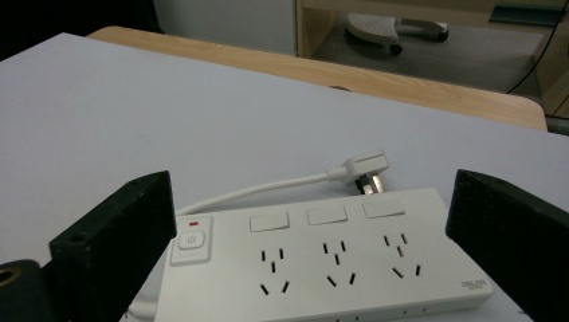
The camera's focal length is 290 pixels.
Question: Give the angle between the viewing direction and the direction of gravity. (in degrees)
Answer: 43°

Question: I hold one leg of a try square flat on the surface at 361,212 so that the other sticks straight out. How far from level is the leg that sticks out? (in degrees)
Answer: 88°

